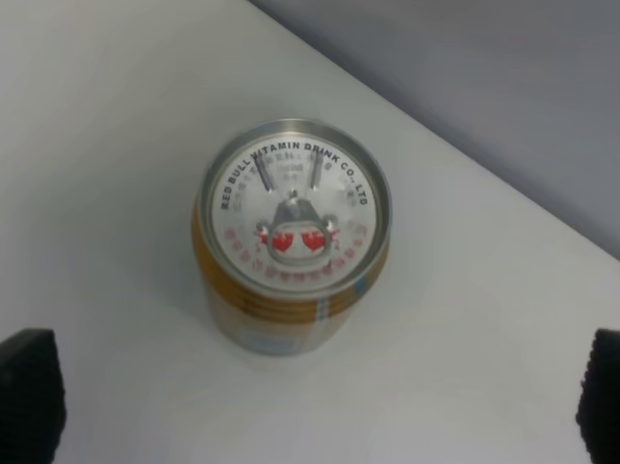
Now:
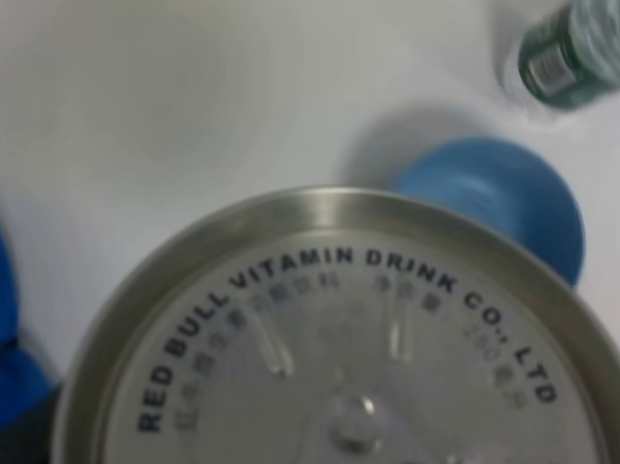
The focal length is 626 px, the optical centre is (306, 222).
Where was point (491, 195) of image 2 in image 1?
out of view
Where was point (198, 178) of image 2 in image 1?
out of view
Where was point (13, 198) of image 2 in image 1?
out of view
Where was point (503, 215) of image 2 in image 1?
out of view
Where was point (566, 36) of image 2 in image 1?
out of view
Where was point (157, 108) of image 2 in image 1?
out of view
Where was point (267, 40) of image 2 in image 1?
out of view
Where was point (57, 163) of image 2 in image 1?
out of view
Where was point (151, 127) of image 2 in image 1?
out of view
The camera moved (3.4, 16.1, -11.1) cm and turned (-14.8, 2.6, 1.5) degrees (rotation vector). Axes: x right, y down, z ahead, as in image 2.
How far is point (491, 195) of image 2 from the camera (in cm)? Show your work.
Match in image 1: out of view, so can't triangulate
Depth ~ 38.4 cm
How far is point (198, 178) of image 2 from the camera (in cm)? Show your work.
Match in image 1: out of view, so can't triangulate
Depth ~ 36.4 cm
